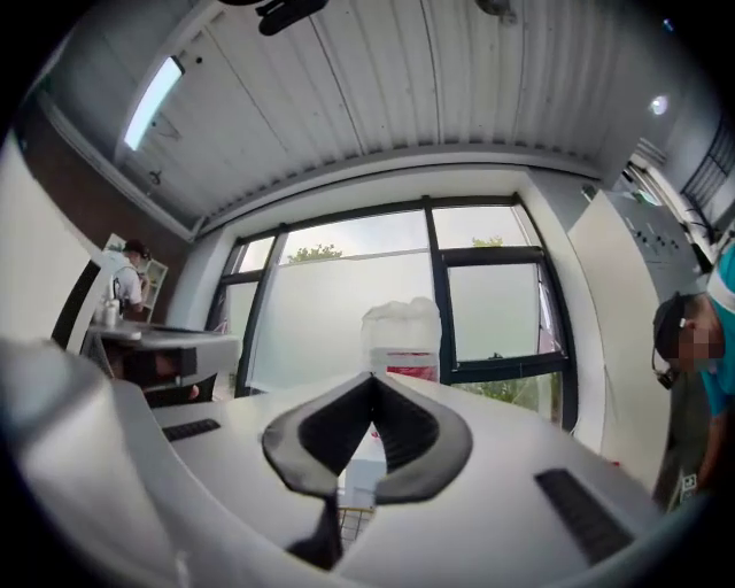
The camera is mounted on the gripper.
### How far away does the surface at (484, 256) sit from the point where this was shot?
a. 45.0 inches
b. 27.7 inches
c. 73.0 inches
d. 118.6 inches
a

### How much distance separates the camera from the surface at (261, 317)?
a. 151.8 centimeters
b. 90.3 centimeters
a

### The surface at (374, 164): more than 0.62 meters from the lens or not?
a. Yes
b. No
a

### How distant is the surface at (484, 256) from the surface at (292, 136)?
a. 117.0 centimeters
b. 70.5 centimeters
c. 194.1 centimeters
c

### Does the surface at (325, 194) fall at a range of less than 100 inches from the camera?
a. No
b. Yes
b

